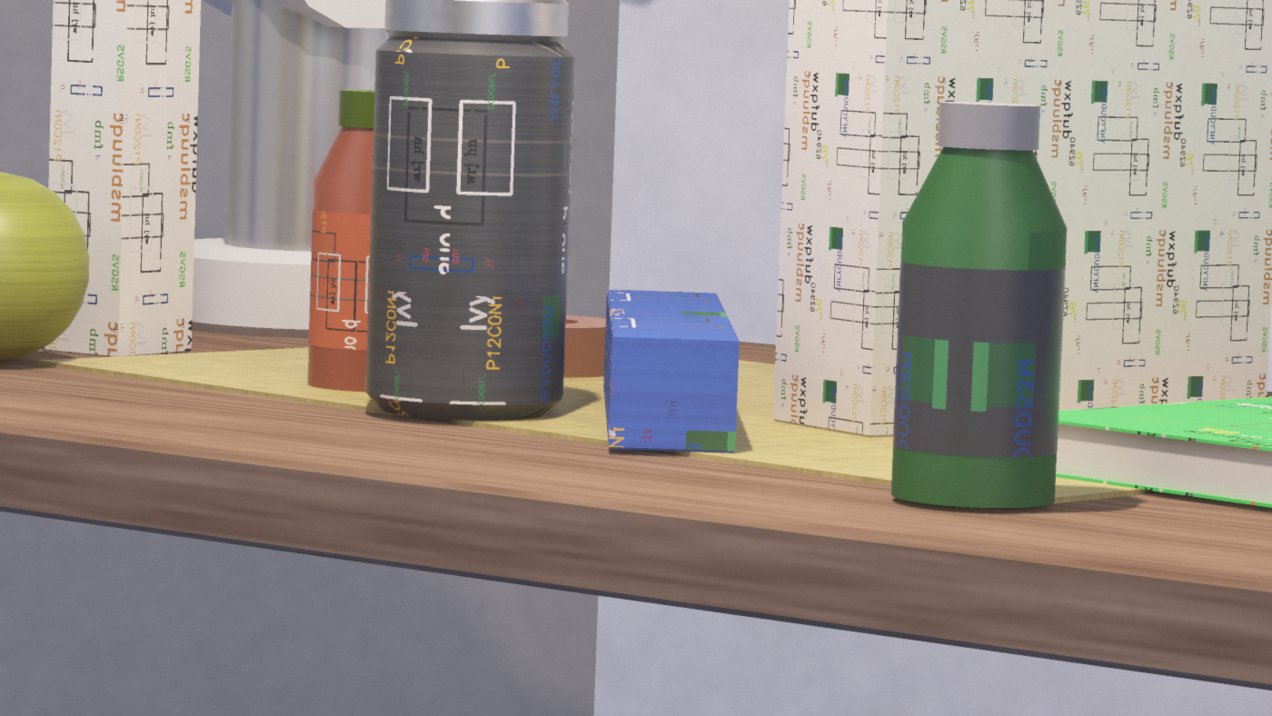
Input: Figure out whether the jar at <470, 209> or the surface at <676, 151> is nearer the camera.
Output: jar at <470, 209>
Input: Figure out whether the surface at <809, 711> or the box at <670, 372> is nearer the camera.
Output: box at <670, 372>
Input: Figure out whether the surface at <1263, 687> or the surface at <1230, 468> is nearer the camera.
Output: surface at <1263, 687>
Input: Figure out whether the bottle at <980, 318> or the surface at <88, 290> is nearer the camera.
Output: bottle at <980, 318>
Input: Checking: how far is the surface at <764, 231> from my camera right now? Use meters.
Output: 2.09
